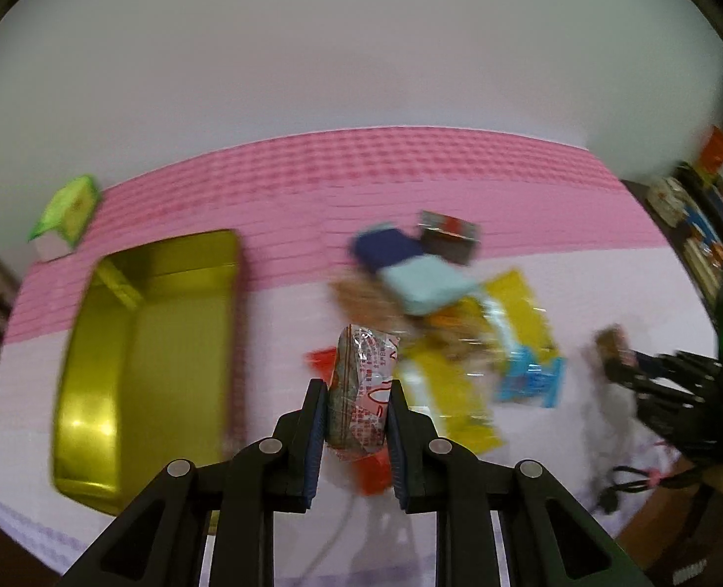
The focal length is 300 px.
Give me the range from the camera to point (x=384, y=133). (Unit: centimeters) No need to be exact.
43 centimeters

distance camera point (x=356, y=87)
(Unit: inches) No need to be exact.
15 inches

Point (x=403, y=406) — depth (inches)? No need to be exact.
4 inches

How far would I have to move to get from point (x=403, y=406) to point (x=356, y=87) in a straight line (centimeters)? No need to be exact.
46 centimeters

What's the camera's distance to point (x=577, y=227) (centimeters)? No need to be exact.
34 centimeters

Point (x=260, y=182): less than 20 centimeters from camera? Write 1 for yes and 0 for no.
0

